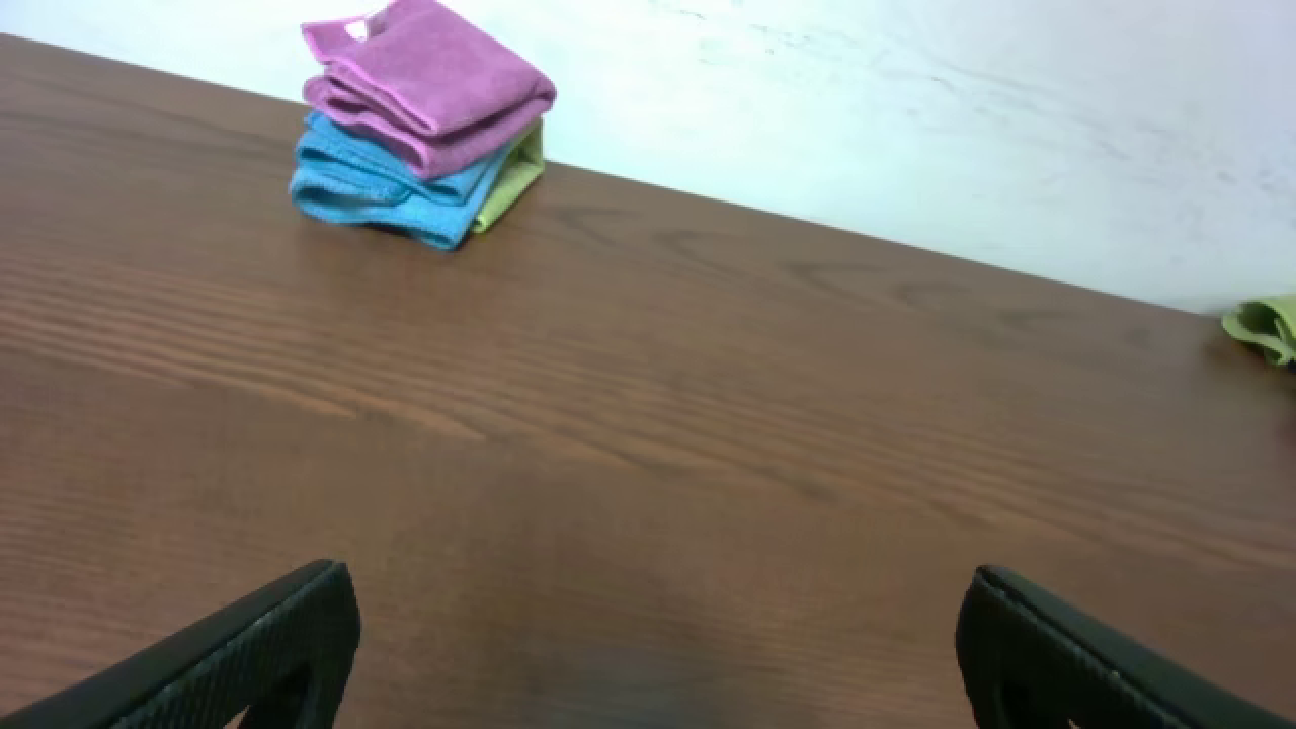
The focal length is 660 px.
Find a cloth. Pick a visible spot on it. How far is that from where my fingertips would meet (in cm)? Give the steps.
Where the fingertips would meet: at (646, 599), depth ~ 9.5 cm
Cloth: at (353, 189), depth ~ 41.8 cm
Forward = object depth - fingertip depth = 41.8 - 9.5 = 32.3 cm
Right of the fingertips ~ -19.1 cm
Down from the fingertips ~ -14.7 cm
Straight-line distance = sqrt(forward**2 + right**2 + down**2) = sqrt(32.3**2 + (-19.1)**2 + (-14.7)**2) = 40.3 cm
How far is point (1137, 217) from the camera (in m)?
0.638
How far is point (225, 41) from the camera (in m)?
0.557
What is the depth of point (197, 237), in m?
0.391
